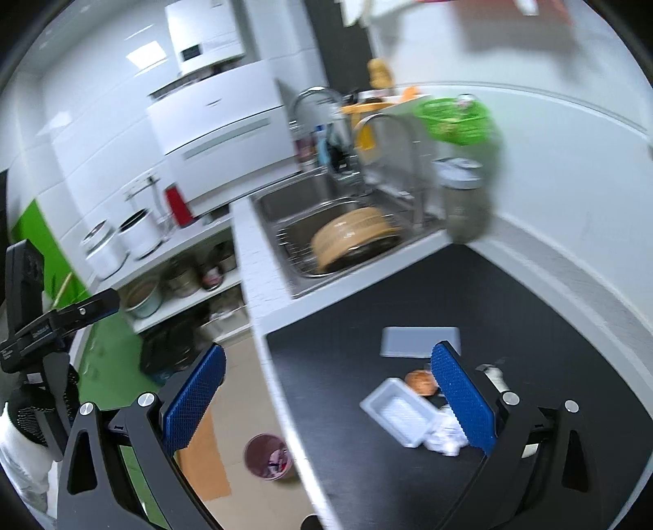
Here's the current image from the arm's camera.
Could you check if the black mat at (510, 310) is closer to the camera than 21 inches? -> Yes
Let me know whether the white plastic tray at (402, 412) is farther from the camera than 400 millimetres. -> No
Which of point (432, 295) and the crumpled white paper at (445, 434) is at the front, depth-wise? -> crumpled white paper at (445, 434)
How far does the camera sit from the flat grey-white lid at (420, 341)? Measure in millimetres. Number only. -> 336
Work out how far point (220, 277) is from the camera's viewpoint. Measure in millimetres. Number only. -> 1316
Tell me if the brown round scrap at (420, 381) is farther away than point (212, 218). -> No
